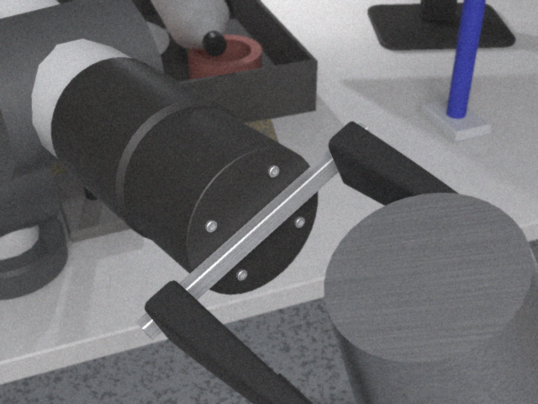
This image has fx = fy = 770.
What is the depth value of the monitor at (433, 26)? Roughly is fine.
From the lens, the monitor at (433, 26) is about 1.26 metres away.

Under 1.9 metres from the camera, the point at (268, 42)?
Yes

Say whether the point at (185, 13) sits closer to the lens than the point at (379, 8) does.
Yes

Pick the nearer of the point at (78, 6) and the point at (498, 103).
Between the point at (78, 6) and the point at (498, 103), the one more in the foreground is the point at (78, 6).

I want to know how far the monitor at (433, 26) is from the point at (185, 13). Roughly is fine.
Taking depth into account, the monitor at (433, 26) and the point at (185, 13) are 0.45 metres apart.

